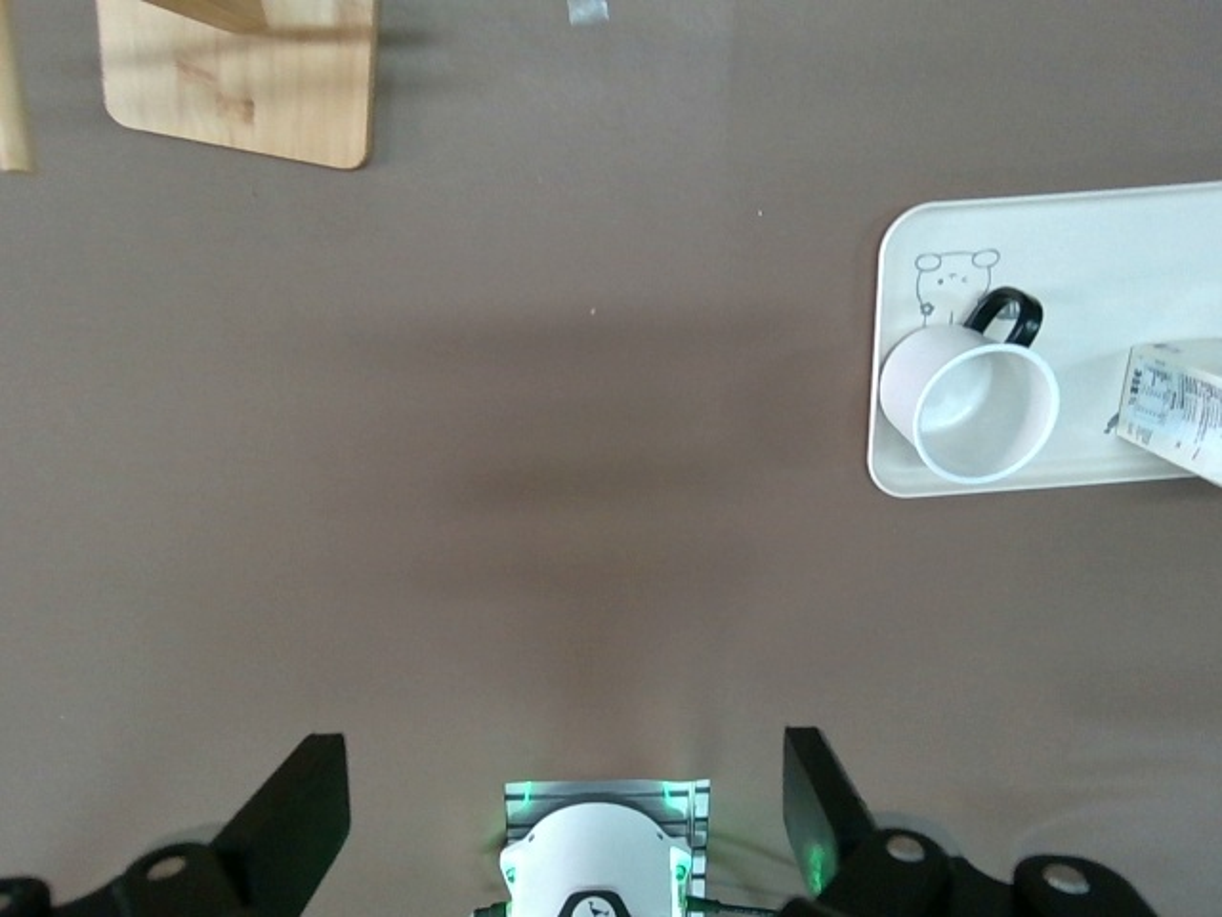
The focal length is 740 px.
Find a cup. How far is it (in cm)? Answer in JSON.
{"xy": [974, 400], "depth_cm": 55.7}
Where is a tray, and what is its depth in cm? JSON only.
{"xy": [1121, 266], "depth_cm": 51.9}
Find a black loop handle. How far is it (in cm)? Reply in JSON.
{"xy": [1003, 297], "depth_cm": 49.6}
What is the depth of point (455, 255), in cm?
51.1
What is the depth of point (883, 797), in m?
0.712
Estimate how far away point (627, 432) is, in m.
0.562
